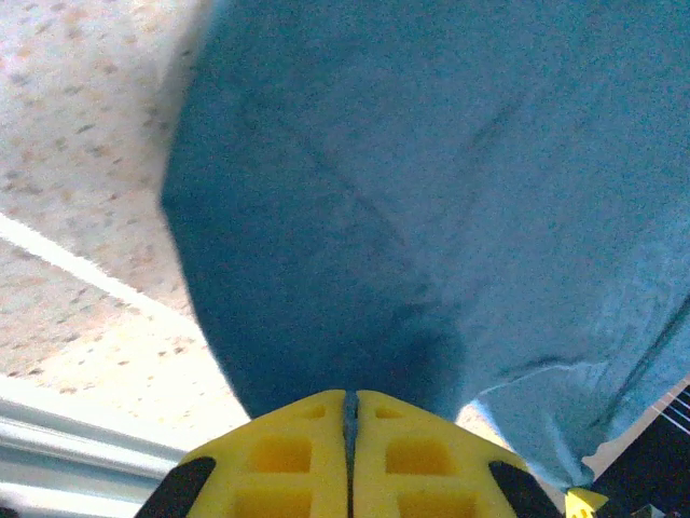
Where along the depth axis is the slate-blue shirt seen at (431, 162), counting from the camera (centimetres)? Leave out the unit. 18.7
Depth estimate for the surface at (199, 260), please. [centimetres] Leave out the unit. 15.5
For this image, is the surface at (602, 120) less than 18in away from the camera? yes
